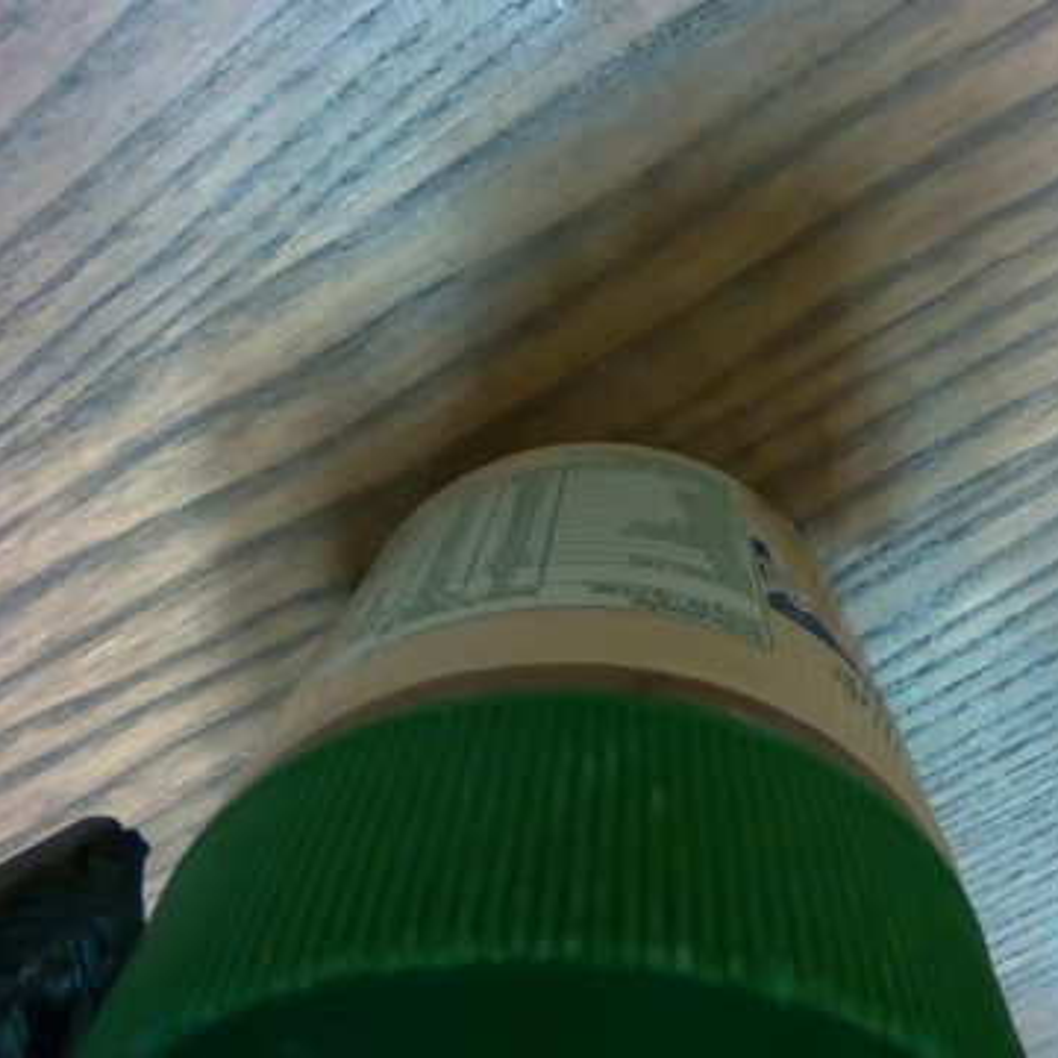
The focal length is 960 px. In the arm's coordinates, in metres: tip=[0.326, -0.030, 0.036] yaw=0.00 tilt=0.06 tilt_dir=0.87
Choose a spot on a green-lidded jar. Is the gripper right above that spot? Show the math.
Green-lidded jar: pixel (571, 847)
Spot straight below the gripper: (633, 659)
Gap right in the image ≈ -0.005 m
Gap up in the image ≈ 0.028 m (measured parallel to the ground, though from here the point appears below the landing spot)
Image right, in the arm's axes = (cos(yaw), sin(yaw)) = (cos(0.00), sin(0.00)) = (1.000, 0.000)
Image up, in the arm's axes = (-sin(yaw), cos(yaw)) = (0.000, 1.000)
Move = gap right × image right + gap up × image up = -0.005 × (1.000, 0.000) + 0.028 × (0.000, 1.000) = (-0.005, 0.028) m
Goal = tip + move = (0.326, -0.030) + (-0.005, 0.028) = (0.321, -0.002) m
Distance to move = √((-0.005)² + 0.028²) = 0.028 m
Lined up (within 0.02 m)? 0.028 ≥ 0.02, so no
